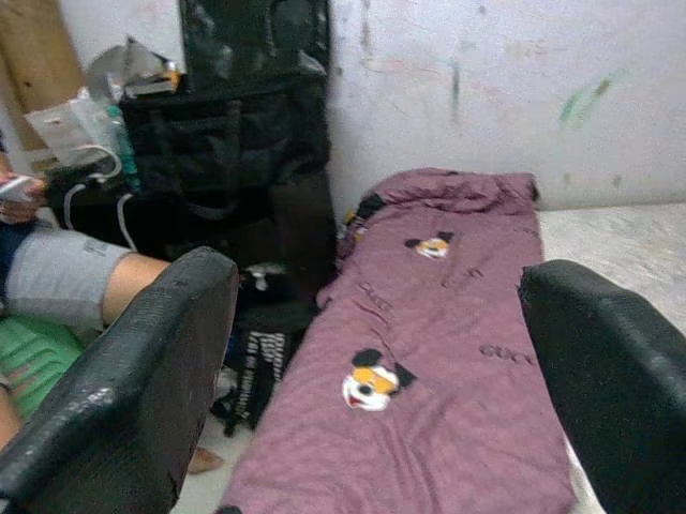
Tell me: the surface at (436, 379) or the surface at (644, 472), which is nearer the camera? surface at (644, 472)
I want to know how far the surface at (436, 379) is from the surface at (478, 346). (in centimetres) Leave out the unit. 9.8
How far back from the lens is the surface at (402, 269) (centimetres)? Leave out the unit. 94.7
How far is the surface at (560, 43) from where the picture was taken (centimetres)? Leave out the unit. 102.1
